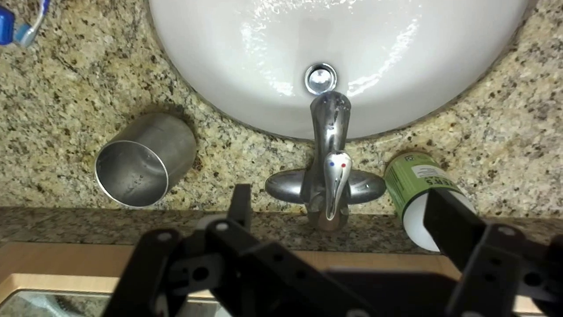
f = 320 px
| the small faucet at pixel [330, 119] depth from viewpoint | 32.6 cm. |
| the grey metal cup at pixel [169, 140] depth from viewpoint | 35.7 cm. |
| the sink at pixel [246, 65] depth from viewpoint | 40.6 cm. |
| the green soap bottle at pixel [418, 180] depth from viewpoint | 33.9 cm. |
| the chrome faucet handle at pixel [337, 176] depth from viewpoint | 31.8 cm. |
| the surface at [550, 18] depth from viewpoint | 34.1 cm. |
